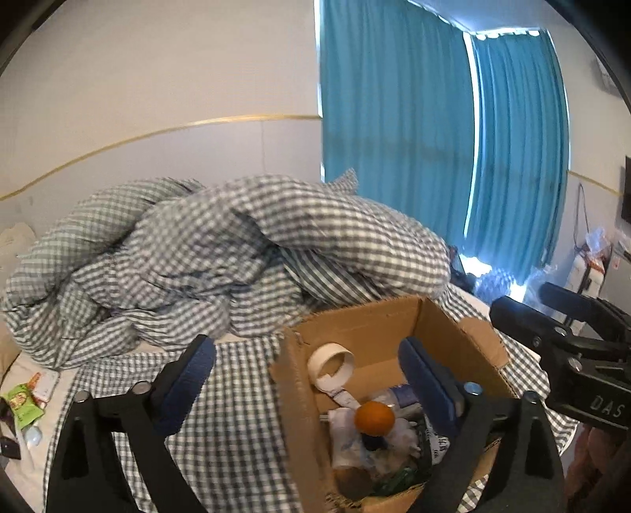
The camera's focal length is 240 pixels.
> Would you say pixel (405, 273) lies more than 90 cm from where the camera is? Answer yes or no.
No
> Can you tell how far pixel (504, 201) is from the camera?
About 157.3 cm
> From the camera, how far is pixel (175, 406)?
About 7.3 cm
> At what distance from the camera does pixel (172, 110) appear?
About 92.5 cm
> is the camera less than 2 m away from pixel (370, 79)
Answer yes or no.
Yes
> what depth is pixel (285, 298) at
About 52.7 cm
